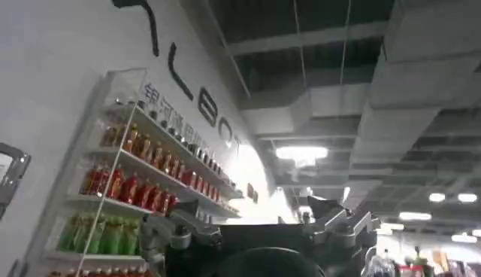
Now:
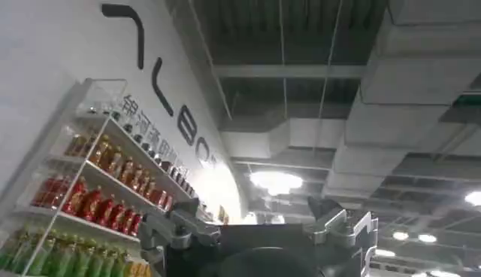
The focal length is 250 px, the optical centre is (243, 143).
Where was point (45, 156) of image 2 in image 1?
[84, 149]
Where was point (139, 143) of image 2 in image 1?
[165, 129]
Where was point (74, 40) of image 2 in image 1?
[92, 35]
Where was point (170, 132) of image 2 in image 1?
[192, 116]
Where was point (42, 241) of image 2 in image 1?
[94, 224]
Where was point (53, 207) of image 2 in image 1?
[99, 194]
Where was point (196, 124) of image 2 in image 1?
[216, 105]
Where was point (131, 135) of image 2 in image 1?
[157, 122]
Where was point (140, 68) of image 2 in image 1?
[156, 55]
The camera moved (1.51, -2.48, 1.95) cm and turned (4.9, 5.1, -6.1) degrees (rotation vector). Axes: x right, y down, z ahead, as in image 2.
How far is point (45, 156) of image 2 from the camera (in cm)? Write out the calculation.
Same point in image 1: (84, 149)
Lens distortion: small
Corrected for the turn = (84, 149) rotated by (-4.9, -5.1, 6.1) degrees = (49, 152)
Shift in x = 49 - 45 = 4 px, too small to triangulate
Depth ~ 151.8 cm
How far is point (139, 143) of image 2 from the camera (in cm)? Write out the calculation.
Same point in image 1: (165, 129)
Lens distortion: small
Corrected for the turn = (165, 129) rotated by (-4.9, -5.1, 6.1) degrees = (141, 141)
Shift in x = 141 - 139 = 2 px, too small to triangulate
Depth ~ 192.7 cm
